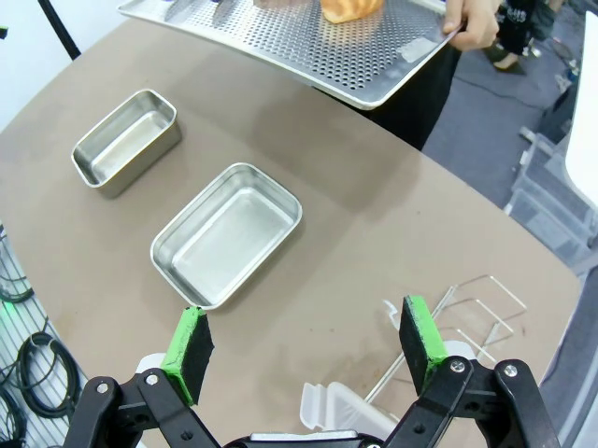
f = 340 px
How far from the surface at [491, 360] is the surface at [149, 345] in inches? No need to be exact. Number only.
18
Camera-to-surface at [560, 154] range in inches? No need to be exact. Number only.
56
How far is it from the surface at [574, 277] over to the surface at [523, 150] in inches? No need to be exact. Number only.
59
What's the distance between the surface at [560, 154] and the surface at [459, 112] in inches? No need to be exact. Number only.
25
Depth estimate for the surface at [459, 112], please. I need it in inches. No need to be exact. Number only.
65
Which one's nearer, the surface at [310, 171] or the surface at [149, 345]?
surface at [149, 345]
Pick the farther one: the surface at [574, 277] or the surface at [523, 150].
surface at [523, 150]
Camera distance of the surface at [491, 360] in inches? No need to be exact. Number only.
15
